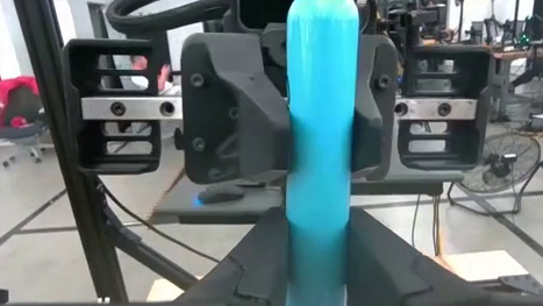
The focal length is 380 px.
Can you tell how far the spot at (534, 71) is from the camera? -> About 415.7 cm.
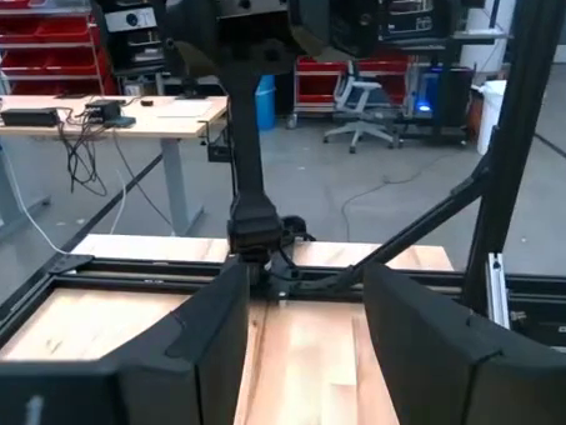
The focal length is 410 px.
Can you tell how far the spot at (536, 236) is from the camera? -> About 249.3 cm.
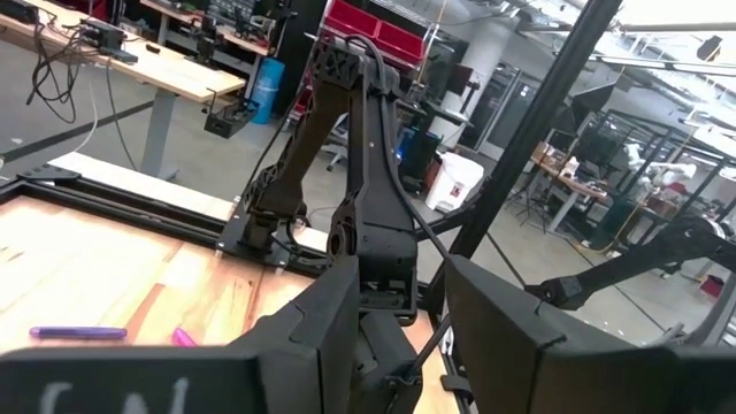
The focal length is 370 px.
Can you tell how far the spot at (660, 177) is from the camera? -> About 470.4 cm.
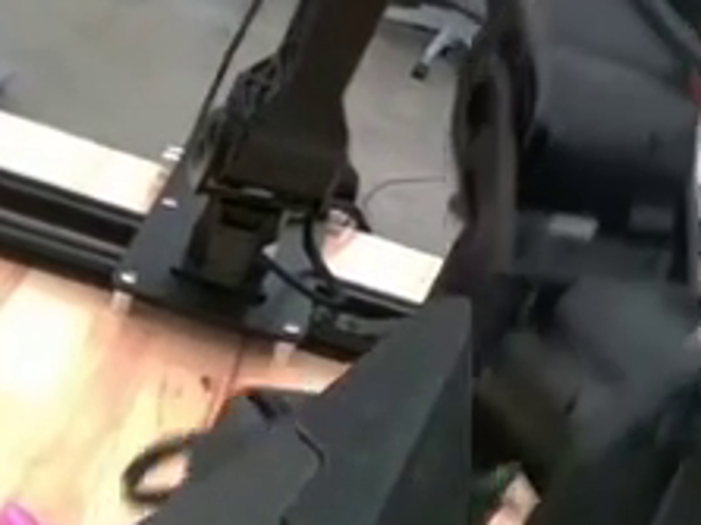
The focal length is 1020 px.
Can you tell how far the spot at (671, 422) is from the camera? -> About 26.4 cm.
